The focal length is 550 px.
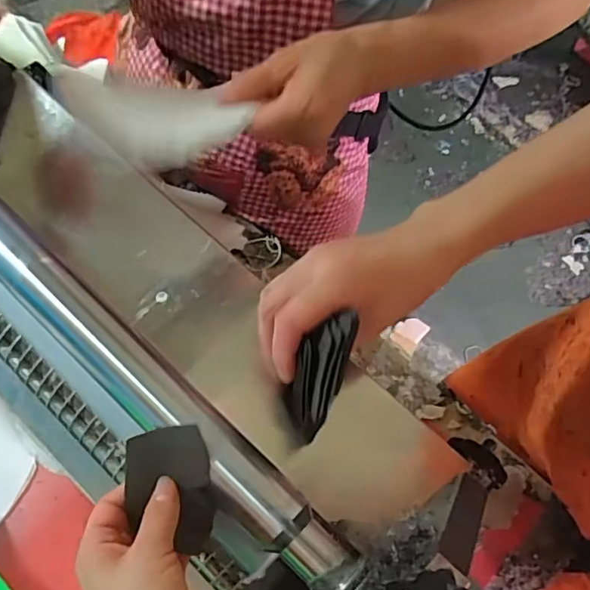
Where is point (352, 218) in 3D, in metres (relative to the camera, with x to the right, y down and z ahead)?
(0.067, -0.089, 0.718)

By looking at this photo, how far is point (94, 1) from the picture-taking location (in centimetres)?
185.6

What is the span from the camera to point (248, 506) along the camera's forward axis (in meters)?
0.317

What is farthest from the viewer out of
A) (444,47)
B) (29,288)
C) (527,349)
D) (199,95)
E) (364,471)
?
(364,471)

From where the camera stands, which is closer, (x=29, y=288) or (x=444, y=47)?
(x=29, y=288)

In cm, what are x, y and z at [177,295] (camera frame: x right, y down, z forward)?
(-9.1, 0.2, 41.5)

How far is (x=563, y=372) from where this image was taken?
49.6 centimetres

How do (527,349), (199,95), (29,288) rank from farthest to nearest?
1. (527,349)
2. (199,95)
3. (29,288)

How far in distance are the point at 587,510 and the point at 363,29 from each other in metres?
0.411

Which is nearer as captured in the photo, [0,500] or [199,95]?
[199,95]

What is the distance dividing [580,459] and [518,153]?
0.239 m

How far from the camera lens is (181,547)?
0.325 meters

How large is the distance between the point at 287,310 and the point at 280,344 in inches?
0.83

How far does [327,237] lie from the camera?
70.3 cm

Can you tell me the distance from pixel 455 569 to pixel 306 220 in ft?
1.532

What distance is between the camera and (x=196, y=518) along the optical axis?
0.326m

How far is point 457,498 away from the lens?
0.329 metres

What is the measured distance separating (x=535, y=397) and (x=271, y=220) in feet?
1.112

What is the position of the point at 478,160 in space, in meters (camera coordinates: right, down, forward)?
(0.499, -0.356, 1.664)

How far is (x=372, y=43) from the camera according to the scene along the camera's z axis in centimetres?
43.5

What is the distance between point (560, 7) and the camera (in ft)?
1.580

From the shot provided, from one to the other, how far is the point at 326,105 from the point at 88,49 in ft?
3.907
